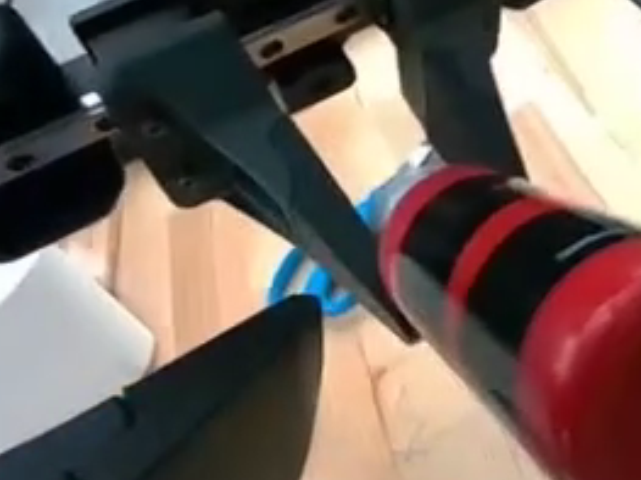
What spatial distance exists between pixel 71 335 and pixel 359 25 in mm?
222

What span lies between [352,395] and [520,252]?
0.230 metres

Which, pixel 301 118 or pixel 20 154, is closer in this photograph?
pixel 20 154

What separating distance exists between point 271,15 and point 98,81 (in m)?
0.044

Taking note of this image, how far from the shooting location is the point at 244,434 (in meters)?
0.083

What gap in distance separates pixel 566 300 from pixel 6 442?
330mm

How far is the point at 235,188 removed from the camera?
17.4 centimetres

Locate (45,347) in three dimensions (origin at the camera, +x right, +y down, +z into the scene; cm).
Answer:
(-11.1, 4.4, 35.8)

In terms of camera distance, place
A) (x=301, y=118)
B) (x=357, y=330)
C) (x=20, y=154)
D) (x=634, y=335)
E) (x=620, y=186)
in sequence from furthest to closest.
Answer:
(x=301, y=118)
(x=357, y=330)
(x=620, y=186)
(x=20, y=154)
(x=634, y=335)

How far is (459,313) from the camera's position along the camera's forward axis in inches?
3.99

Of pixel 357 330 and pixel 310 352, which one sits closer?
pixel 310 352

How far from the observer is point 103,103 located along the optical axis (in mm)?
167

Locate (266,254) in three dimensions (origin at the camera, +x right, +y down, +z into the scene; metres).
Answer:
(-0.024, 0.007, 0.403)

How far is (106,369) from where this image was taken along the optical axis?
0.378 meters

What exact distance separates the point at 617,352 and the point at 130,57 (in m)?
0.121

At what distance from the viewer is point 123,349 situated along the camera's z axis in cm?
38.4

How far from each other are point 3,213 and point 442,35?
4.24 inches

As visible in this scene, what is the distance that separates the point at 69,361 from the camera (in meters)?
0.366

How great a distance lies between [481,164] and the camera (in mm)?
163

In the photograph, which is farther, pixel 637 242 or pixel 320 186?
pixel 320 186

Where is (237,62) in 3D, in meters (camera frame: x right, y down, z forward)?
(-0.016, -0.037, 0.166)

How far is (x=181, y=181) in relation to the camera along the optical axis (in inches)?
7.69

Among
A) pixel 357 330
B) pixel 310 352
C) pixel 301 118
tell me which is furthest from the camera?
pixel 301 118
